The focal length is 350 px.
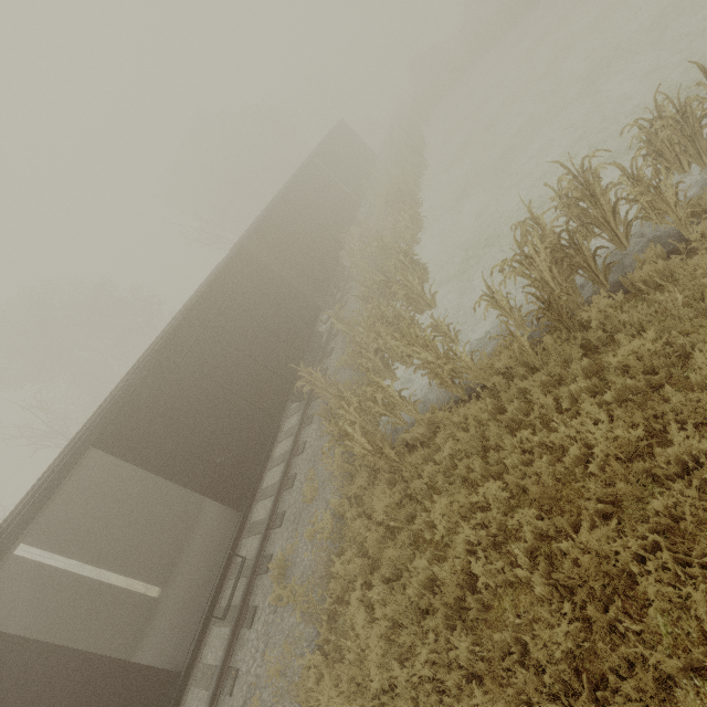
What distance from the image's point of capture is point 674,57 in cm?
943

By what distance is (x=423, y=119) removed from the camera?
28344mm

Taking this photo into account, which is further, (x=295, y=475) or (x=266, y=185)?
(x=266, y=185)

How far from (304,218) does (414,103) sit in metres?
22.5

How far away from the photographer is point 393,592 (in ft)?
18.4

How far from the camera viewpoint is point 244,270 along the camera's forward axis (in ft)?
38.9

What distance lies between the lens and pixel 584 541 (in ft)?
13.4

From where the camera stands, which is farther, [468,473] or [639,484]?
[468,473]

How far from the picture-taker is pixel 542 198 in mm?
10297

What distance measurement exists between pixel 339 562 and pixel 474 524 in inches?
127

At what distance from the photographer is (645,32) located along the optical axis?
37.4 ft

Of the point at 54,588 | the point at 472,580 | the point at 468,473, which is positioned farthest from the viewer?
the point at 54,588

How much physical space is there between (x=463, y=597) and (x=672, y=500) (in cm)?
276

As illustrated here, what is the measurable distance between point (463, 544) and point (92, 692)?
607 cm

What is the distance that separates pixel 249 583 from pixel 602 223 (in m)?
10.4

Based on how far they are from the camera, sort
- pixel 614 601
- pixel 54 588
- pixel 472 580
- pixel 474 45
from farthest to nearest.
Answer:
pixel 474 45 → pixel 54 588 → pixel 472 580 → pixel 614 601

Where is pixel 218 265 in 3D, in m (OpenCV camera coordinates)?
(-4.76, -3.09, 12.43)

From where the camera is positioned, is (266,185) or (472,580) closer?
(472,580)

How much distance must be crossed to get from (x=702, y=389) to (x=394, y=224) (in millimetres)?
14219

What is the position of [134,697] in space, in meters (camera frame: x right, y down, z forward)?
(-3.49, 5.48, 5.62)

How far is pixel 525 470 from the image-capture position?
17.0 feet
